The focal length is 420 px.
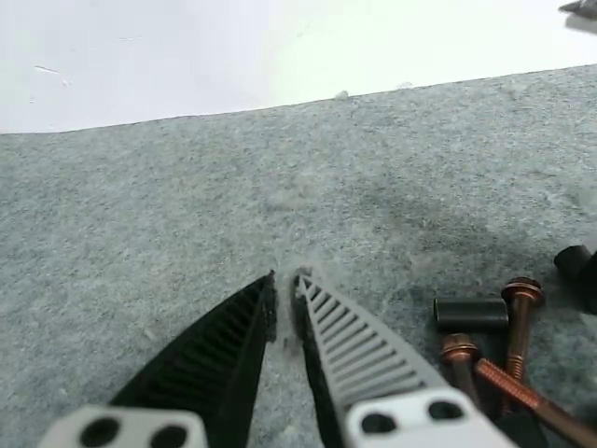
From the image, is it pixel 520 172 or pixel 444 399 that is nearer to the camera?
pixel 444 399

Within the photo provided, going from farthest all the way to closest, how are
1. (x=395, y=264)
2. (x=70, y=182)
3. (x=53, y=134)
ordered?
(x=53, y=134) > (x=70, y=182) > (x=395, y=264)

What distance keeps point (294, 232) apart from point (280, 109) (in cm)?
19.2

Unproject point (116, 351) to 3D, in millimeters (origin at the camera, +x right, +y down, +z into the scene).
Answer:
(-109, 75, 252)

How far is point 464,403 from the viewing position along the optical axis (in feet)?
0.24

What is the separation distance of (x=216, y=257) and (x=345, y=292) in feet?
0.32

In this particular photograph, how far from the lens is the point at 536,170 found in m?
0.30

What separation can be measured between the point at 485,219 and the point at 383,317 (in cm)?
10.2

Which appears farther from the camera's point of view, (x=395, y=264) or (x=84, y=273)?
(x=84, y=273)

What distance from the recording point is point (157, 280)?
29.0 centimetres

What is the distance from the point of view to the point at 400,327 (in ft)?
0.76

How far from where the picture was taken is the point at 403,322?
0.23 metres

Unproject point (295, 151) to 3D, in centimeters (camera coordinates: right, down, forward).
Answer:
(-0.3, -6.7, 38.0)

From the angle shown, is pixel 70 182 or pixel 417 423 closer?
pixel 417 423

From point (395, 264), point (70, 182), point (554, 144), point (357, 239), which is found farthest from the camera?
point (70, 182)

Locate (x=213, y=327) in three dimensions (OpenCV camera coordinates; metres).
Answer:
(-0.022, 0.026, 0.108)

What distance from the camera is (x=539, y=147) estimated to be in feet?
1.06

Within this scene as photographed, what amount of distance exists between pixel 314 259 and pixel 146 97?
12.13 inches

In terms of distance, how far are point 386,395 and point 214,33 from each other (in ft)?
1.35

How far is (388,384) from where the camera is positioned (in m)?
0.08

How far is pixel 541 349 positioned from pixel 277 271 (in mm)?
153

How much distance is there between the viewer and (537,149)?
322mm

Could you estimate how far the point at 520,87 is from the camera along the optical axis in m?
0.40
